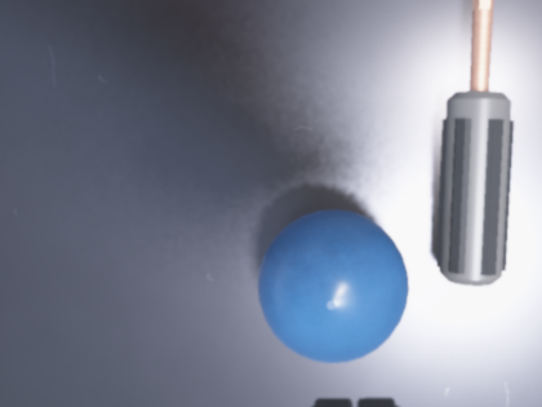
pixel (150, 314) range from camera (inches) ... 10.4
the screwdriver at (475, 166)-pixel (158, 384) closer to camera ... screwdriver at (475, 166)
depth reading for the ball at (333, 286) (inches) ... 7.8
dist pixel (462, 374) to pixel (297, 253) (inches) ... 3.9
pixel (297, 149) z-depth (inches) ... 9.8
